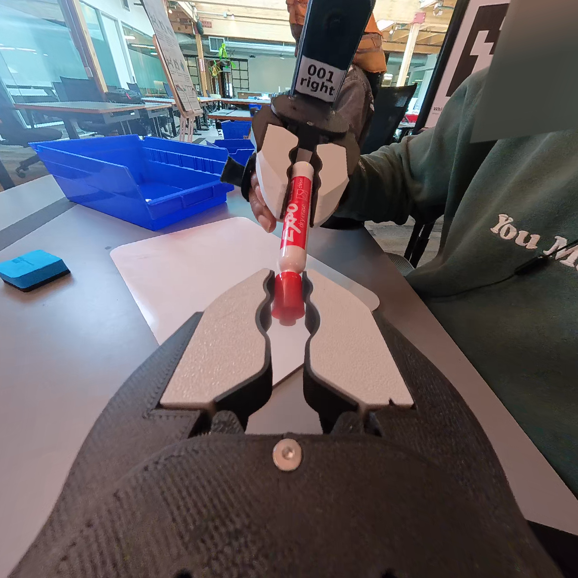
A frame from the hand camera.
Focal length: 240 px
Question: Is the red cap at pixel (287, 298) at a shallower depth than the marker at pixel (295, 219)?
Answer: Yes

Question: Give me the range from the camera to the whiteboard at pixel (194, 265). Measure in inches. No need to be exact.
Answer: 13 in or so.

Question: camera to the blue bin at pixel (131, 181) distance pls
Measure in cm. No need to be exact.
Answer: The depth is 35 cm.

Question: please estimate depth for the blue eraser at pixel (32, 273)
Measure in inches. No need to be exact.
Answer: Estimated at 11 in.

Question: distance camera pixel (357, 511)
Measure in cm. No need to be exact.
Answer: The depth is 4 cm.

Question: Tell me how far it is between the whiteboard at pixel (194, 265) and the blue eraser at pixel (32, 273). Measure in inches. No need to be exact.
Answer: Somewhere around 7 in.

